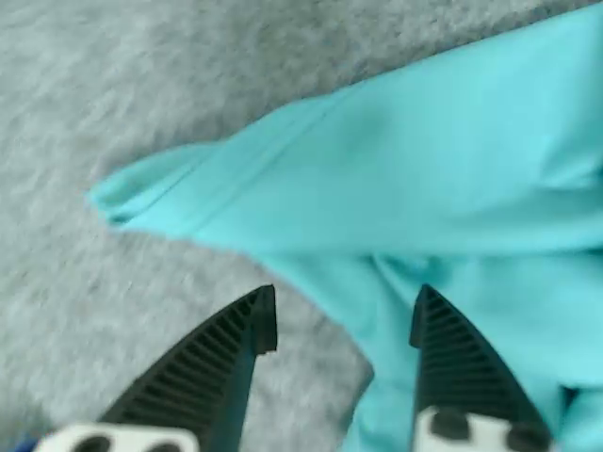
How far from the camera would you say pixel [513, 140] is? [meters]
About 0.169 meters.
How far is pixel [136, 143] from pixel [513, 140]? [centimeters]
About 15.8 centimeters.
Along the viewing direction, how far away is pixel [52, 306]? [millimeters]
Around 207 millimeters.
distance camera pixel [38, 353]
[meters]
0.213 meters from the camera.
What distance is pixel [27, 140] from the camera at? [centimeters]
The camera is 19.3 centimeters from pixel [27, 140].
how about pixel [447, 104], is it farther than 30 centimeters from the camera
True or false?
False
